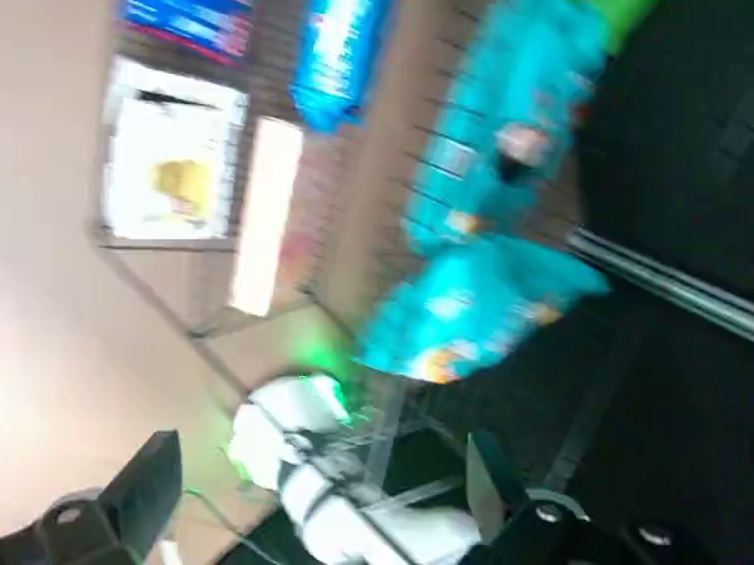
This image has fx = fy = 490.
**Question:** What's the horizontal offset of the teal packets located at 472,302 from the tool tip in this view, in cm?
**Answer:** Roughly 5.9 cm to the right for the teal packets located at 472,302.

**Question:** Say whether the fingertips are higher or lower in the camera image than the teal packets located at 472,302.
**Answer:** The fingertips are lower in the camera image.

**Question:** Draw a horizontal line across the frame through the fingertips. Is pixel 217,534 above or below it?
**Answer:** In the frame, pixel 217,534 is below the fingertips.

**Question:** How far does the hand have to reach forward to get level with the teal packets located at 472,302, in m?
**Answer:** Around 0.058 m to go.

